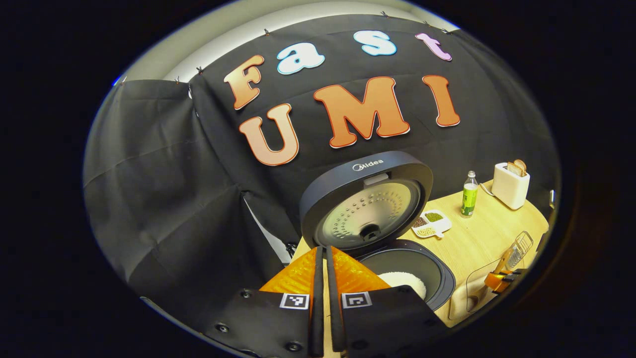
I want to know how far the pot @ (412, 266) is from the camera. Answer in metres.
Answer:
Roughly 0.270 m.
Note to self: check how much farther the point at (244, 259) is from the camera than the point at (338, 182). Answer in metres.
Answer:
I'd say 0.606 m.
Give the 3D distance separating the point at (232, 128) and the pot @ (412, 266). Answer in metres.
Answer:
About 1.058 m.
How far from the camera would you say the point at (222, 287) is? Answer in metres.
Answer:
It's 0.514 m away.
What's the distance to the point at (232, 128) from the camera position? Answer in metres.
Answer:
I'd say 0.786 m.
